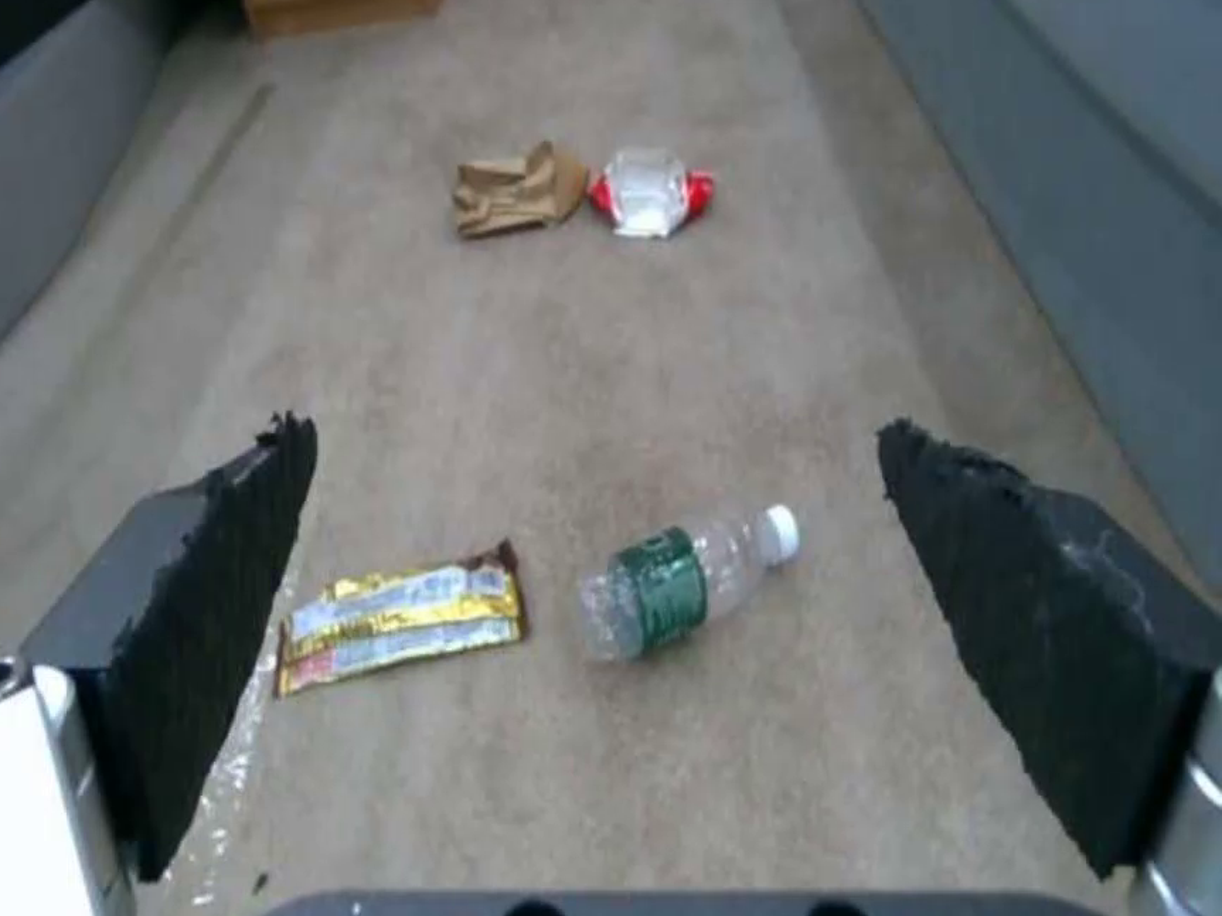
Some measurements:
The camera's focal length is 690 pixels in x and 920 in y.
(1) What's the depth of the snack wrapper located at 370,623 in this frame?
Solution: approximately 55.9 centimeters
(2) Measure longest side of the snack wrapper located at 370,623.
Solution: approximately 19.8 centimeters
